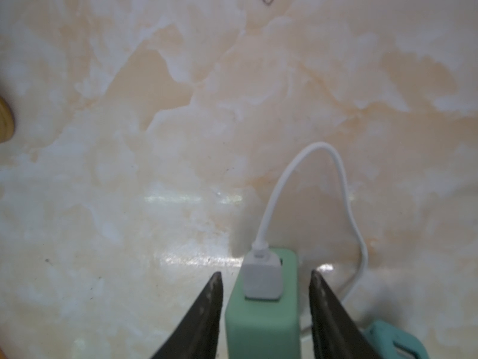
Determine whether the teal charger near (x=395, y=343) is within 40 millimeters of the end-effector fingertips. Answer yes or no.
No
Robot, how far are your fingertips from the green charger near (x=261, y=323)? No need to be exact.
Roughly 0.03 meters
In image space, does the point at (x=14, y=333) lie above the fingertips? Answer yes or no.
No
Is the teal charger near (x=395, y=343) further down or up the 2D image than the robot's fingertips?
Down
